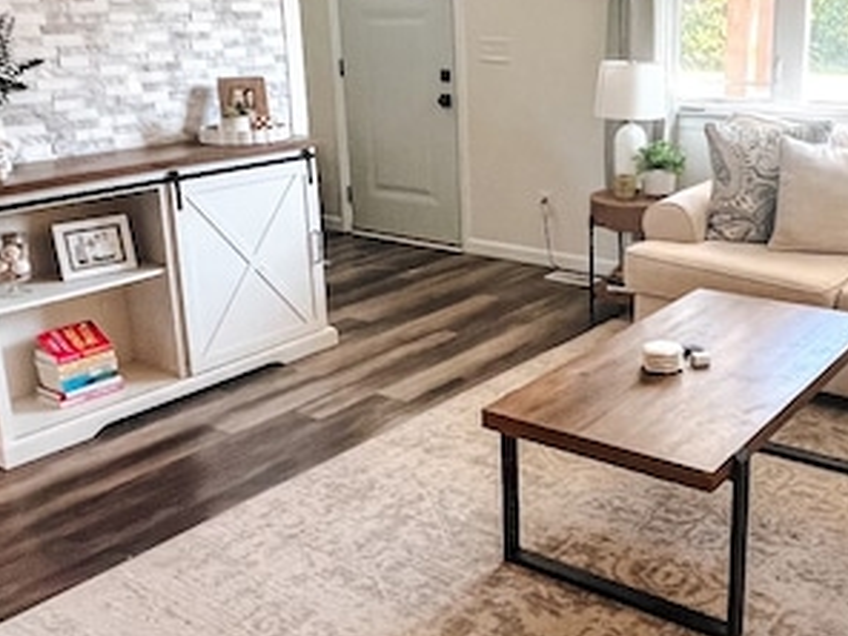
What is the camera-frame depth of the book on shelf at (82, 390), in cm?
332.6
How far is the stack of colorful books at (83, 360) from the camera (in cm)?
333.4
